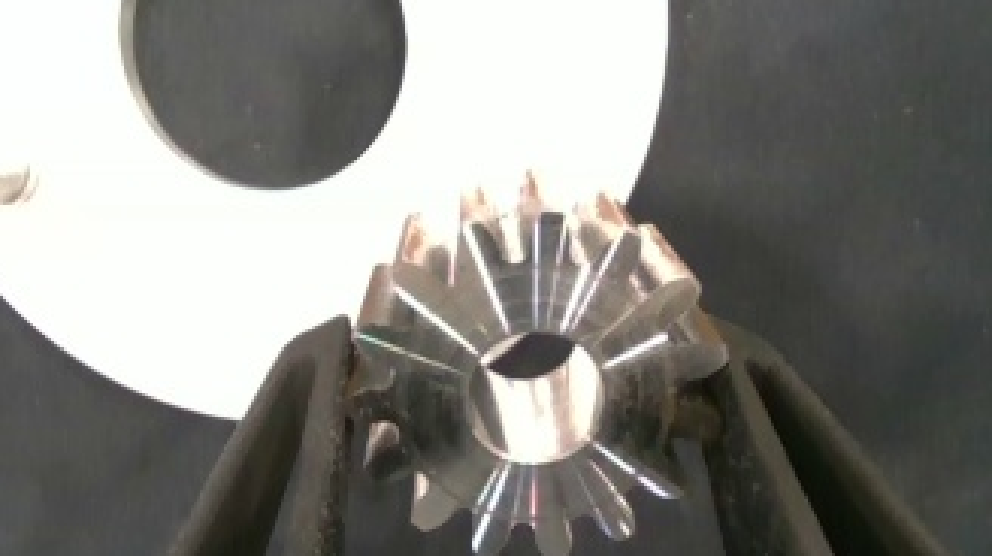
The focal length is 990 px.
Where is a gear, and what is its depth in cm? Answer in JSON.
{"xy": [533, 330], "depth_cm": 10.9}
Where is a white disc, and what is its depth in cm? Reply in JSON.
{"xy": [164, 267], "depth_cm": 18.3}
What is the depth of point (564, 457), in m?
0.108
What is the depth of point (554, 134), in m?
0.170
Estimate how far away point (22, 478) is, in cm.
20.8
